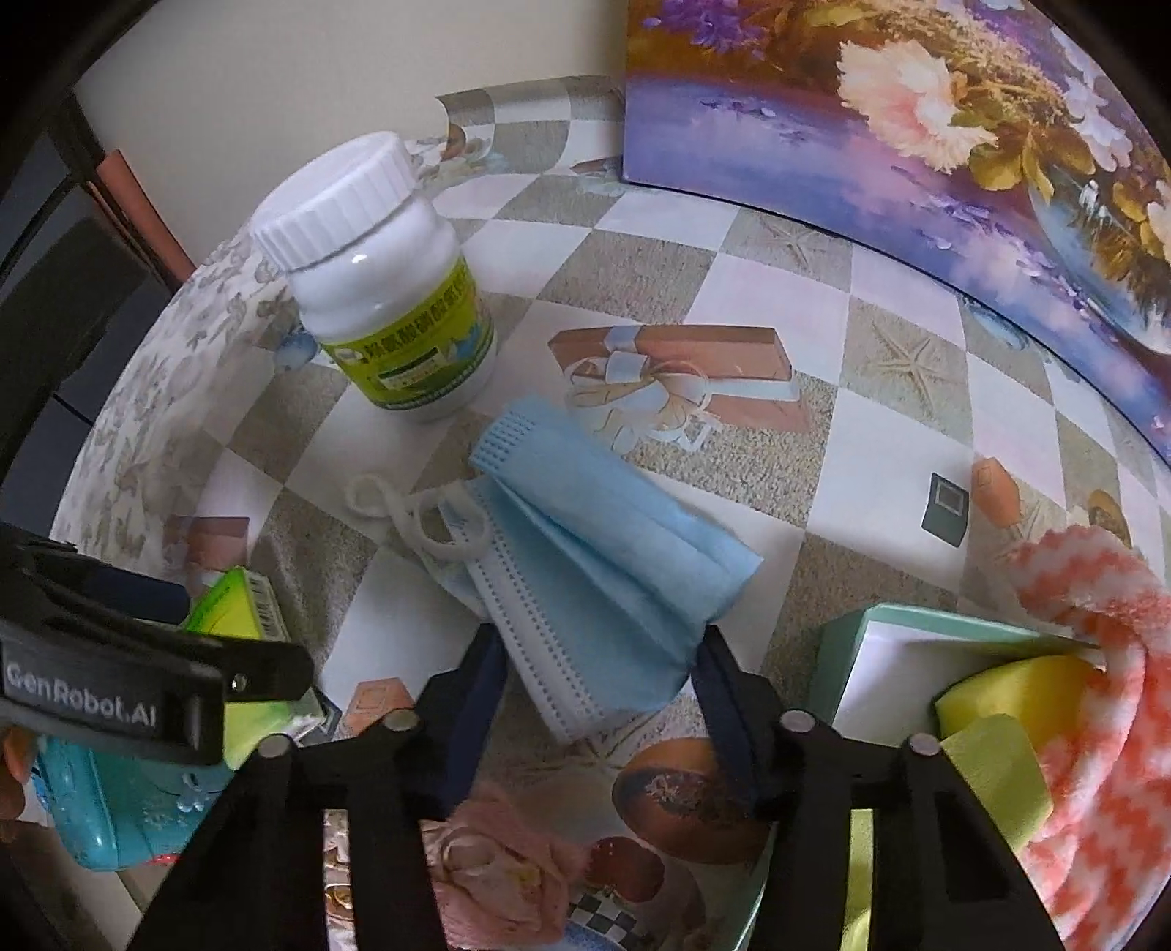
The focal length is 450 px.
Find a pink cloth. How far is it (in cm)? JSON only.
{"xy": [502, 879], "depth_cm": 9.3}
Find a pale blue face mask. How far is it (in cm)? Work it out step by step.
Pixel: (599, 579)
Edges: (478, 443), (686, 678)
Apparent size = sqrt((686 - 478)**2 + (678 - 443)**2) = 314 px
Actual size ~ 8.4 cm
Depth = focal length * actual size / apparent size = 450 * 8.4 / 314 = 12.0 cm
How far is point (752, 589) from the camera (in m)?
0.129
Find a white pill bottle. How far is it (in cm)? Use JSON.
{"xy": [380, 279], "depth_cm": 10.1}
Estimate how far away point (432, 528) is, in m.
0.147
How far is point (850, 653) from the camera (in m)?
0.090
